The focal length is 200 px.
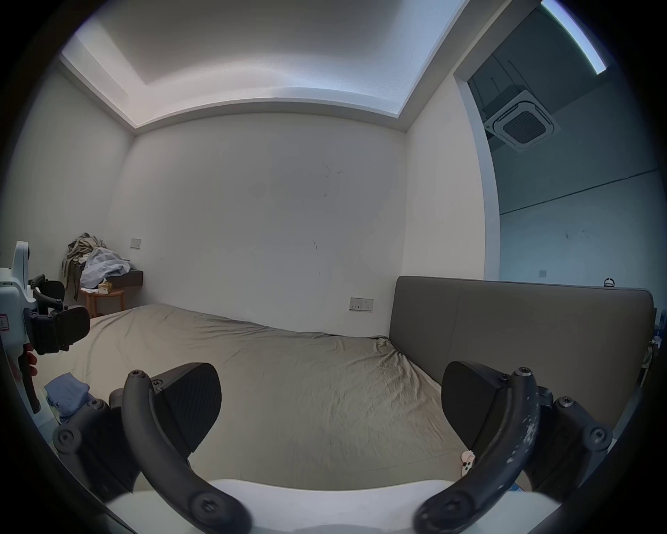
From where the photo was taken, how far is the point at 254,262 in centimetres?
139.7

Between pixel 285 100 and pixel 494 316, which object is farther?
pixel 285 100

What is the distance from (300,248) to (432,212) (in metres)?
0.944

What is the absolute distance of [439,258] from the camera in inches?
39.57

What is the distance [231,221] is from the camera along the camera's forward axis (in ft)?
4.545

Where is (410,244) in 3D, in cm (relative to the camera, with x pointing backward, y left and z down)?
(-139.7, -57.0, -17.6)

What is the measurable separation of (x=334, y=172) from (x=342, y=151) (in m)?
0.224

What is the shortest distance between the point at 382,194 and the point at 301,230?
2.312 feet

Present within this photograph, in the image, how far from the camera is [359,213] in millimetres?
1468

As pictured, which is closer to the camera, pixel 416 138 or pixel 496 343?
pixel 496 343

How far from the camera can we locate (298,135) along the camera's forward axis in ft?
4.724

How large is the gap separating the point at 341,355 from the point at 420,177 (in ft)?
4.386

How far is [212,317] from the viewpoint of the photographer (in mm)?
1298

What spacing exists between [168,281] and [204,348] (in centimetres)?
97.3

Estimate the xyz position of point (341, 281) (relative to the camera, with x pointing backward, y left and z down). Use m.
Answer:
(-1.449, -0.056, 0.103)

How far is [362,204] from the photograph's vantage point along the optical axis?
1.472m

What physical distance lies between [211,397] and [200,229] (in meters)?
1.694

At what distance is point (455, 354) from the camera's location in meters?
0.660

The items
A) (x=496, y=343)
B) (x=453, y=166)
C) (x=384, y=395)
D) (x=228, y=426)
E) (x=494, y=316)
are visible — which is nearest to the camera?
(x=228, y=426)

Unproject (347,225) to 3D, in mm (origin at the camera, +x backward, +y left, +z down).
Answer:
(-1459, -107, -321)

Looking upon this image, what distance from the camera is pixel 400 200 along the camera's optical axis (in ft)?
4.910

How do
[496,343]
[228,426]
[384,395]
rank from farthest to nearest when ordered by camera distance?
[384,395] > [496,343] > [228,426]

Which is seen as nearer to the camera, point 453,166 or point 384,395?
point 384,395
